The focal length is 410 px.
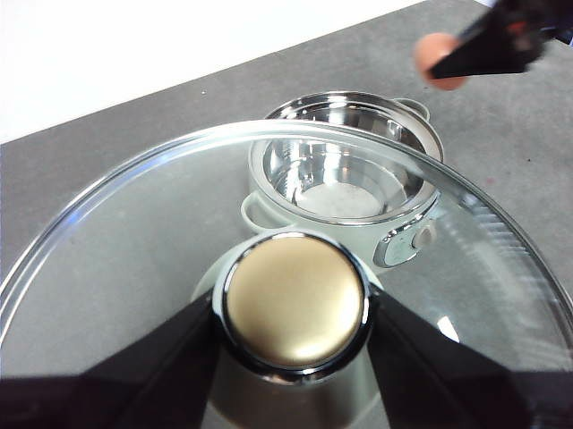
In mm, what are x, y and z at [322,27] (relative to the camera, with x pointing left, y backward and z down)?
(-67, -931, -430)

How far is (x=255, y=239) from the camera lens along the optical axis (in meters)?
0.115

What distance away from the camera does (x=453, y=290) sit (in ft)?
1.677

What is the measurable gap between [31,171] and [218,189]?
322 millimetres

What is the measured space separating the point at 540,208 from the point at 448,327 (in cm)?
26.0

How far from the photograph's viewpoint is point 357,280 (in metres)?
0.106

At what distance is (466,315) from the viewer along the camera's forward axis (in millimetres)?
487

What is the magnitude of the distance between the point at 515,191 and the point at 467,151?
0.103m

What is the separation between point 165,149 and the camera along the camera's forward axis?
19.0 cm

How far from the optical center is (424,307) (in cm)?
49.5

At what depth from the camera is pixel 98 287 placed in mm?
533

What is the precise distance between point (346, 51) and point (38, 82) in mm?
596

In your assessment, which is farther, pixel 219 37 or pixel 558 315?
pixel 219 37

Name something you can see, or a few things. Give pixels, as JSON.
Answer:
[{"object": "glass lid", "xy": [133, 241]}, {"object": "brown-orange egg", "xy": [435, 58]}]

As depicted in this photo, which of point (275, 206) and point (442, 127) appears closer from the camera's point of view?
point (275, 206)

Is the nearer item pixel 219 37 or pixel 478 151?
pixel 478 151

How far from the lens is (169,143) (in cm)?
19.2

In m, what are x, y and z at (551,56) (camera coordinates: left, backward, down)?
(-0.540, -0.854, -0.333)
